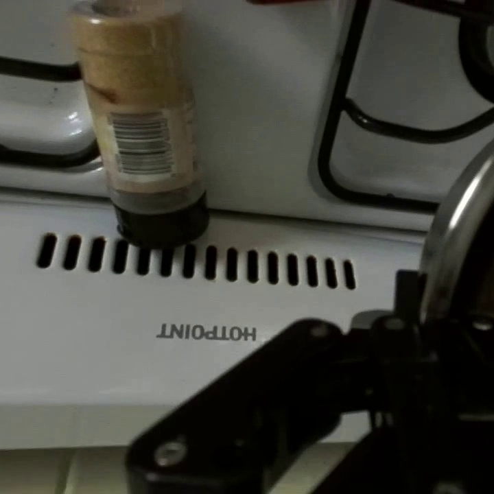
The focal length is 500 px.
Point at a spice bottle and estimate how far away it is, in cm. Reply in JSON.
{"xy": [124, 29], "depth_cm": 18.3}
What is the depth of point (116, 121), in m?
0.202
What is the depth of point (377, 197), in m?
0.308
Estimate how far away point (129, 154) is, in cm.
21.1
